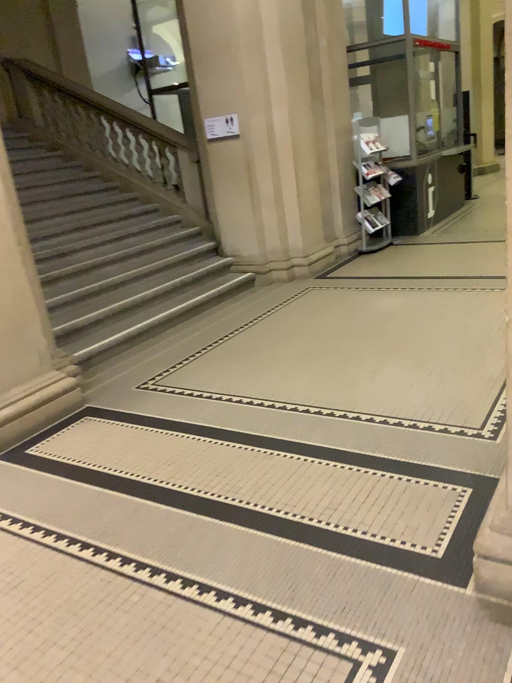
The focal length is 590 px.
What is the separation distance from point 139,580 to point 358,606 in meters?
0.84

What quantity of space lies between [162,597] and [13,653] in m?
0.52

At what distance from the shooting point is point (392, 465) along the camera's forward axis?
2.82 m

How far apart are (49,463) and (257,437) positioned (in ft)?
3.81

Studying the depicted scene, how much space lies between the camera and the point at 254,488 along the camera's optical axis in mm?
2814

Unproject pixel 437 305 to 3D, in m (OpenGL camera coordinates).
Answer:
(1.50, 0.29, -4.91)

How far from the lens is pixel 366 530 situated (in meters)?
2.39

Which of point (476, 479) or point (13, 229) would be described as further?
point (13, 229)

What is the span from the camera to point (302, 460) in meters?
3.01

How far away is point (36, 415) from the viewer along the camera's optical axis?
3761 mm

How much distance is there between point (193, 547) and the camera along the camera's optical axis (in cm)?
245

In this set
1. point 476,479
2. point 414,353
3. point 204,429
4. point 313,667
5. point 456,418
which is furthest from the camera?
point 414,353

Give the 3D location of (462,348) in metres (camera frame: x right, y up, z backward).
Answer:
(1.41, -0.04, -4.06)

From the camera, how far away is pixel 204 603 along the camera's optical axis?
84.1 inches

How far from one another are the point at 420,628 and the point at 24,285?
9.72ft

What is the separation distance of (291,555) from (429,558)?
0.51 metres

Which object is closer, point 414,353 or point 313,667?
point 313,667

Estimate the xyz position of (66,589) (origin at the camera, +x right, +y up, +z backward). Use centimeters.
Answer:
(-73, -96, -232)

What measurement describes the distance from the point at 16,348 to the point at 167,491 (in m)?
1.50

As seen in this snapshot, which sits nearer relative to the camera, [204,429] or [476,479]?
[476,479]

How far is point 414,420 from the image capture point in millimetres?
3205

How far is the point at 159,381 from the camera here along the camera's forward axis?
430 centimetres

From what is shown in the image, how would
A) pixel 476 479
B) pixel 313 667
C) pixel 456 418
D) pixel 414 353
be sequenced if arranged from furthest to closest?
pixel 414 353 > pixel 456 418 > pixel 476 479 > pixel 313 667
